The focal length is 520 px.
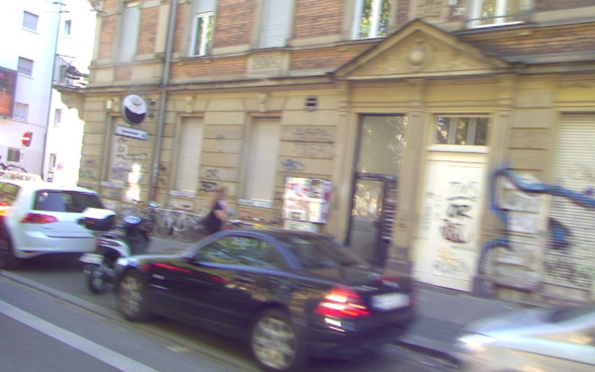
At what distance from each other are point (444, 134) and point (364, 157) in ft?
6.92

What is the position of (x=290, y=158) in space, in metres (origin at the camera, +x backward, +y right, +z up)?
(-13.72, -0.16, 0.67)

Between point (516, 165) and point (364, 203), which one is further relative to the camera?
point (364, 203)

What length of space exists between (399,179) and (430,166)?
2.45 feet

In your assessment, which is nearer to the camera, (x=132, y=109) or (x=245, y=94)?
(x=245, y=94)

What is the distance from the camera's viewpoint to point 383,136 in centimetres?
1369

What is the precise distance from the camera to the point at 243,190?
588 inches

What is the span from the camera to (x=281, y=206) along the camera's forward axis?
13.7 meters

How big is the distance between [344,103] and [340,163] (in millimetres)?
1373

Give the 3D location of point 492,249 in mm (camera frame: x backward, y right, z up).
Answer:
(-9888, 3870, -1203)

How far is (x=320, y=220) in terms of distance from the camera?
12489 millimetres

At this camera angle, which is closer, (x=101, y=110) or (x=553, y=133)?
(x=553, y=133)

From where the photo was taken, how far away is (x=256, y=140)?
591 inches

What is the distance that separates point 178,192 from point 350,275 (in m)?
12.6

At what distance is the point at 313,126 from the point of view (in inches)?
525

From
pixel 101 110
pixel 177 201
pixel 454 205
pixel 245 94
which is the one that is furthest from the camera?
pixel 101 110

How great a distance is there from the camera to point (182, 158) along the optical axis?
56.2ft

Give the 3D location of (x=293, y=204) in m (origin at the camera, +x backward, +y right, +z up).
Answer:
(-12.98, -0.07, -0.44)

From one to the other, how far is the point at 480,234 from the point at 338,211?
11.8ft

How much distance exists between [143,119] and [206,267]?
489 inches

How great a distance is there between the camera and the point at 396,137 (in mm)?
14147

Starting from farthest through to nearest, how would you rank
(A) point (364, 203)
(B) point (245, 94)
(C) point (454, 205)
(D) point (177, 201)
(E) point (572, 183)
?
1. (D) point (177, 201)
2. (B) point (245, 94)
3. (A) point (364, 203)
4. (C) point (454, 205)
5. (E) point (572, 183)

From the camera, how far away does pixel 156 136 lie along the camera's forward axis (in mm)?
17419
